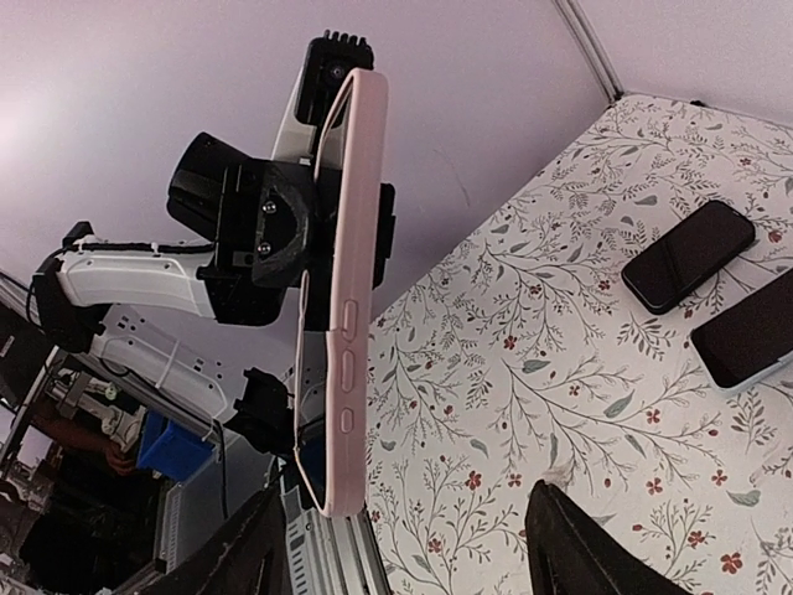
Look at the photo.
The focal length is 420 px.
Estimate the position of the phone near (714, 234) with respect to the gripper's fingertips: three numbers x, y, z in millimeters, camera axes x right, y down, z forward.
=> 322, -115, 253
